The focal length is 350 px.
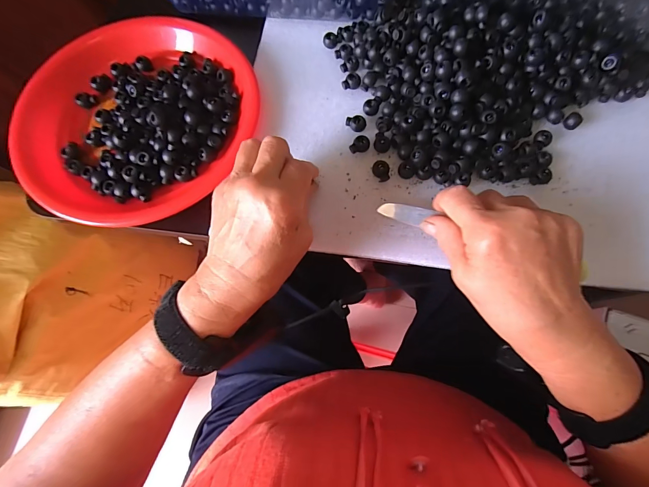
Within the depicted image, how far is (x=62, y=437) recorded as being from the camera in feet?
0.834

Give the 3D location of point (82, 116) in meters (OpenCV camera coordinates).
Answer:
(-0.248, -0.132, 0.379)

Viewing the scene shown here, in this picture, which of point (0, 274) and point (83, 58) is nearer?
point (83, 58)

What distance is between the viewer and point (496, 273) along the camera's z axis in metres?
0.216

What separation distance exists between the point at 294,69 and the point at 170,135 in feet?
0.467

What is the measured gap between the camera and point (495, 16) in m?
0.299

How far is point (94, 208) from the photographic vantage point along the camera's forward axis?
0.336 m

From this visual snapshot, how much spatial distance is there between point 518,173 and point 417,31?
16.7 centimetres

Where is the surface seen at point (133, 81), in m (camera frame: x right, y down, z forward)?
(-0.196, -0.168, 0.374)

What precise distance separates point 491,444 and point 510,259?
136mm

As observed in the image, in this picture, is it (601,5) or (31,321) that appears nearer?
(601,5)

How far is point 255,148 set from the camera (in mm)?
276

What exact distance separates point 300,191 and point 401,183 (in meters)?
0.110

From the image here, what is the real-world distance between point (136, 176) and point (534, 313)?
0.344 m

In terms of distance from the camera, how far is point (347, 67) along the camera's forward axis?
1.150 ft

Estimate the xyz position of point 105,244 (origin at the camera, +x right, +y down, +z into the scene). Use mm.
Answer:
(-446, -1, 759)

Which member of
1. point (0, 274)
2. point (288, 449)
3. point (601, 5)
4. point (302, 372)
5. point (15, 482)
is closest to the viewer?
point (288, 449)

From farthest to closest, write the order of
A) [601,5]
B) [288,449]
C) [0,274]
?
[0,274]
[601,5]
[288,449]

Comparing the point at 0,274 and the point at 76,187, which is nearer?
the point at 76,187

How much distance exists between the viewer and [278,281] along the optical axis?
266 millimetres

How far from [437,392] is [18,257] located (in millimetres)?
726

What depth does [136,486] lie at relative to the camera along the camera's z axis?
0.926 feet

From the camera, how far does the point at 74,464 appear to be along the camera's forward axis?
245 mm
